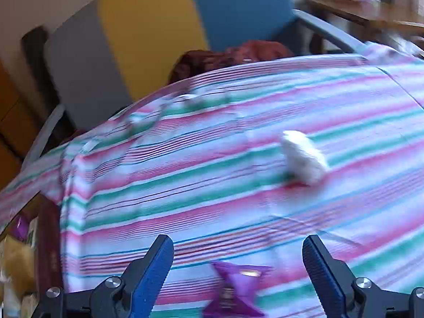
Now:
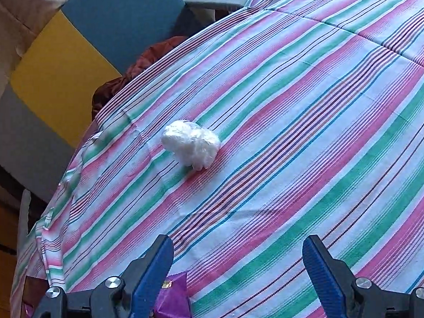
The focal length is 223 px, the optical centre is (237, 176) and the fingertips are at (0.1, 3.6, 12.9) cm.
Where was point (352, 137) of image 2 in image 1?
[421, 213]
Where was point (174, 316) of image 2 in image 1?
[250, 305]
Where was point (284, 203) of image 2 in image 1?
[365, 241]
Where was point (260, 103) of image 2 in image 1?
[364, 152]
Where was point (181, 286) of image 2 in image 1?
[257, 278]
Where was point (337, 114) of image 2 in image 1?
[416, 191]
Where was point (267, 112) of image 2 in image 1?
[368, 163]
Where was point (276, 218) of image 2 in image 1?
[356, 249]
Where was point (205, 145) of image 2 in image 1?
[318, 166]
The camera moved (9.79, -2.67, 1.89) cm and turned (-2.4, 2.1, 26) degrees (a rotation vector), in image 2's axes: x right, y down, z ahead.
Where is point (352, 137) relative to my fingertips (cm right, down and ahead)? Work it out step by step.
Match in image 1: (421, 213)
Lens distortion: too large to triangulate
Depth by eye: about 17.7 cm
Right of the camera: about 10.1 cm
Down from the camera: about -3.5 cm
From the fingertips = (right, down, depth) - fingertips = (10.1, -3.5, 17.7) - (0.1, 3.6, 12.9) = (10.0, -7.1, 4.8) cm
Between the fingers? no
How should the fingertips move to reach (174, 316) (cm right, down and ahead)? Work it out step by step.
Match in image 1: (250, 305)
Lens distortion: too large to triangulate
Depth by eye: about 14.6 cm
Right of the camera: about -5.0 cm
Down from the camera: about 11.0 cm
From the fingertips = (right, down, depth) - fingertips = (-5.0, 11.0, 14.6) - (0.1, 3.6, 12.9) = (-5.1, 7.4, 1.7) cm
Between the fingers? no
